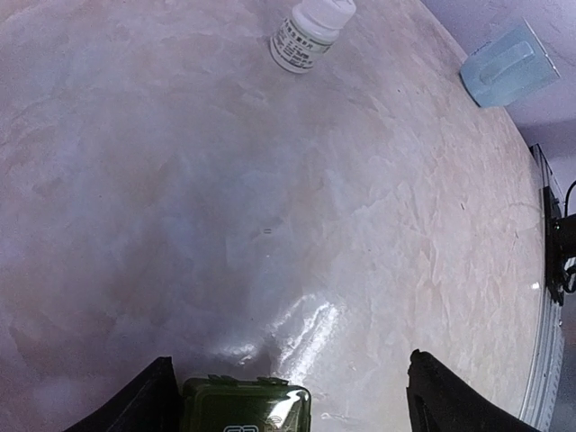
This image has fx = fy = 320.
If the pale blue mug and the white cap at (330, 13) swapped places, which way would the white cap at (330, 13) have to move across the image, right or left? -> right
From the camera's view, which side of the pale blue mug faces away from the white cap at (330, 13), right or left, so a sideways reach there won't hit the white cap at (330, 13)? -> right
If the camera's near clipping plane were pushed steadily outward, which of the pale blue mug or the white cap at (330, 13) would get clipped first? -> the white cap
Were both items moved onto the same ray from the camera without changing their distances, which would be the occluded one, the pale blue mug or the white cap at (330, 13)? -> the pale blue mug
